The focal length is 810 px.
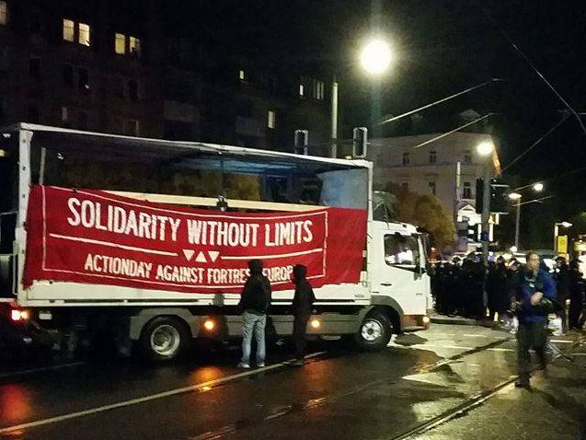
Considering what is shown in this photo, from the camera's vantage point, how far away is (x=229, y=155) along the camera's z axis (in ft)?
44.6

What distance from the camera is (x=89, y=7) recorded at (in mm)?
50505

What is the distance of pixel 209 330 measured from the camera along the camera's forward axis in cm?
1324

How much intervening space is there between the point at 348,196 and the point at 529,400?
6.05 meters

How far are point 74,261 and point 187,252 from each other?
1.97 m

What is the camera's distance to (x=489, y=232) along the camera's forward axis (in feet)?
78.8

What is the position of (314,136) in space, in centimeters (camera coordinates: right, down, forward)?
(178, -709, 6895)

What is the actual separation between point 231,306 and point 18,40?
38.1 metres

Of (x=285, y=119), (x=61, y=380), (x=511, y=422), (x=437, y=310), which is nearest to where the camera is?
(x=511, y=422)

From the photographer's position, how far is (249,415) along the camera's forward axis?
8965mm

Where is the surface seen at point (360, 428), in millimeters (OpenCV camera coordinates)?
(694, 2165, 8471)

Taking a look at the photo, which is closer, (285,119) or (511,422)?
(511,422)

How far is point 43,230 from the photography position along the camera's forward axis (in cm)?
1127

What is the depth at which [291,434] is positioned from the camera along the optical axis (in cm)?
809

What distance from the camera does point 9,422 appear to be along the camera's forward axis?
825 centimetres

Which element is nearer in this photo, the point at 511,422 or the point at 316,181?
the point at 511,422

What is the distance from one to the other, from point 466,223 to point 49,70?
30168 millimetres

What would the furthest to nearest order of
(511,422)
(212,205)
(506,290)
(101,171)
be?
(101,171), (506,290), (212,205), (511,422)

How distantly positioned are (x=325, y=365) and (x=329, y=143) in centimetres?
701

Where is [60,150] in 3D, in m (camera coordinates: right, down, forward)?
(-3.64, -1.09, 12.39)

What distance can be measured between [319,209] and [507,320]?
888cm

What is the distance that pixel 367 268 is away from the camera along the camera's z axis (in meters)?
15.0

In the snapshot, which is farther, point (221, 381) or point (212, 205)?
point (212, 205)
